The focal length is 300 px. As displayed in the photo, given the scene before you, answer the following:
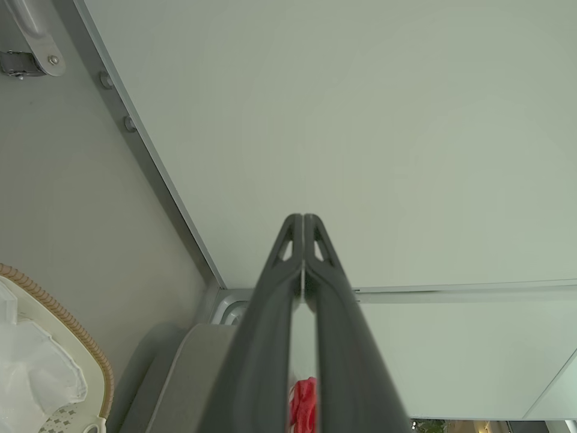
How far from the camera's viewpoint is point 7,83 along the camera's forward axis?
43.5cm

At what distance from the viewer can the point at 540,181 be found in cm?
55.8

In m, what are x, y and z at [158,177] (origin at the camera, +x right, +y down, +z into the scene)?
(-0.344, -0.104, 0.777)

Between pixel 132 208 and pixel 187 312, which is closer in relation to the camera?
pixel 132 208

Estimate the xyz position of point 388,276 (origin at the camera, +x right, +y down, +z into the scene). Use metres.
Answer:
(0.279, 0.167, 0.808)

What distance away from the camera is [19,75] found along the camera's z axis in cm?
43.5

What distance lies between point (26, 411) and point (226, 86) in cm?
58.7

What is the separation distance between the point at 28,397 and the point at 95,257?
25.1cm

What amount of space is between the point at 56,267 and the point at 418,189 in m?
0.71

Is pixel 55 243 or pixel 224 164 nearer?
pixel 55 243

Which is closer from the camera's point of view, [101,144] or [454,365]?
[101,144]

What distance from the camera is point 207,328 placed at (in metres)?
0.74

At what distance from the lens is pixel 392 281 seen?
81.9 centimetres

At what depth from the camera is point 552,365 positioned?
0.96m

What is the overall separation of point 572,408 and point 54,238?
5.940 feet

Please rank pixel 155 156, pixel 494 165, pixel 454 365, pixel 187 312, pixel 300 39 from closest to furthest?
pixel 300 39 → pixel 494 165 → pixel 155 156 → pixel 187 312 → pixel 454 365

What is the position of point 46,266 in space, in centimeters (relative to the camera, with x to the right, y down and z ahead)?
(-40.3, 8.3, 48.2)

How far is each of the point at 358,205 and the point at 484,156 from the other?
269mm

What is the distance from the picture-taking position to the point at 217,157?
647 millimetres

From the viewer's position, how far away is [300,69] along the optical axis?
0.51m

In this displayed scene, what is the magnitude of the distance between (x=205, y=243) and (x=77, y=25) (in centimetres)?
56.3

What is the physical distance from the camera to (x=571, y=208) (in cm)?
58.4

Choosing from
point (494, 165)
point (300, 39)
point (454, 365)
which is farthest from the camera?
point (454, 365)
